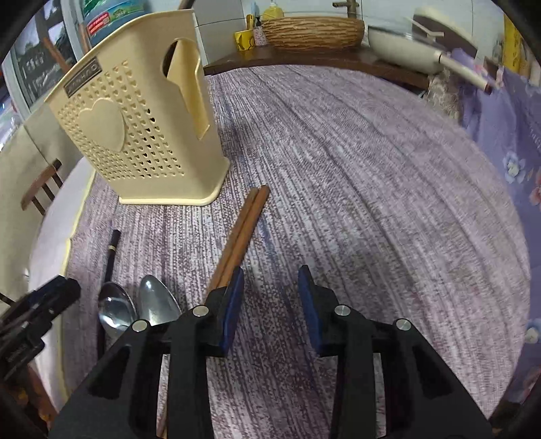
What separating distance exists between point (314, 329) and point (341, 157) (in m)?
0.164

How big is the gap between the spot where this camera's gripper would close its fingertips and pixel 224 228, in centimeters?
5.6

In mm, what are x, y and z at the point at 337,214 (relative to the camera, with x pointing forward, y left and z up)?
(153, -52, 3)

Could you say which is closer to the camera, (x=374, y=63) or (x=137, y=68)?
(x=137, y=68)

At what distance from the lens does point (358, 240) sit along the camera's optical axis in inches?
5.43

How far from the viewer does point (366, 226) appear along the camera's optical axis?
0.144m

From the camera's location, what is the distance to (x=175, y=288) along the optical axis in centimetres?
13.4

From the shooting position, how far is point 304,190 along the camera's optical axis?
0.171 metres

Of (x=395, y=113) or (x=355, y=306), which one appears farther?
(x=395, y=113)

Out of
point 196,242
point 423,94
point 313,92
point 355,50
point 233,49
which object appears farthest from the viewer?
point 233,49

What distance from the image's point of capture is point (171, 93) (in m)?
0.098

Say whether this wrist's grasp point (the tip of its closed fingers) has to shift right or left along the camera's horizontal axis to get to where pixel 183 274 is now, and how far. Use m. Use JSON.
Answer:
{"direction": "left", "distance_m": 0.064}

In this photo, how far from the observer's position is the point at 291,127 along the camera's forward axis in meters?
0.229

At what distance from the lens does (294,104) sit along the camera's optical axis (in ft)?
0.880

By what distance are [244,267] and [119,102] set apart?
14.1 centimetres

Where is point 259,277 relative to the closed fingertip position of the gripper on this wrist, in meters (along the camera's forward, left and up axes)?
(0.004, 0.008, -0.002)

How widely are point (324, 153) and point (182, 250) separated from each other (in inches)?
6.21

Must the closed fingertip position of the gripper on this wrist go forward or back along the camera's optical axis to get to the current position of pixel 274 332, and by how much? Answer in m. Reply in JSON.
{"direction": "back", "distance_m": 0.018}

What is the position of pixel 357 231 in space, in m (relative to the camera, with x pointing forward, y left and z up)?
(0.142, -0.064, -0.009)

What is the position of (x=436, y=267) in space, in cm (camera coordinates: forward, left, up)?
(11.5, -12.3, -3.6)

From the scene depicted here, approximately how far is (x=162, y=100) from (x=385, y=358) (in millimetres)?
170

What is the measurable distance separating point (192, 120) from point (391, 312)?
0.626 feet

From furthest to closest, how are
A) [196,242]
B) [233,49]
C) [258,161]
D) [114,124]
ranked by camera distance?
[233,49] > [258,161] > [196,242] > [114,124]

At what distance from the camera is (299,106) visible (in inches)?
10.34

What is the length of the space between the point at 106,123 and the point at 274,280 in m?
0.165

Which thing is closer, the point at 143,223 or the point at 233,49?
the point at 143,223

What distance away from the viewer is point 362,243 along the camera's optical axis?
0.136m
